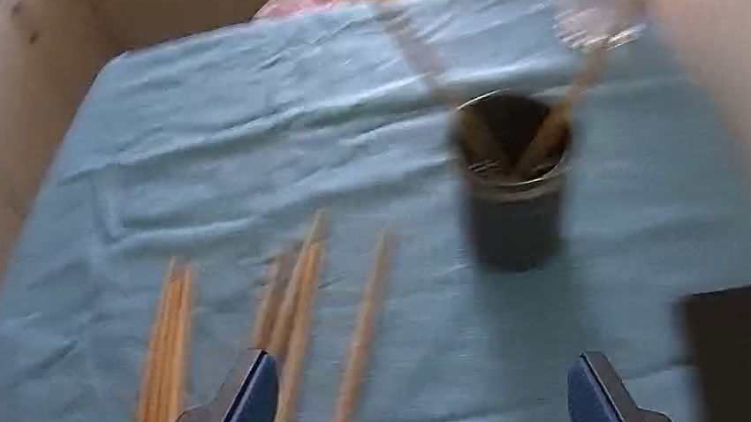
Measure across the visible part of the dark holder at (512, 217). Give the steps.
Real size ≈ 11.7 cm
Opposite edges: (495, 266), (516, 94)
Size in the image = √((516 - 495)² + (266 - 94)²) = 173 px
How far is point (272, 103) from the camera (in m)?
0.525
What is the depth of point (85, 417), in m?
0.338
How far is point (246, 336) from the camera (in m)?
0.369
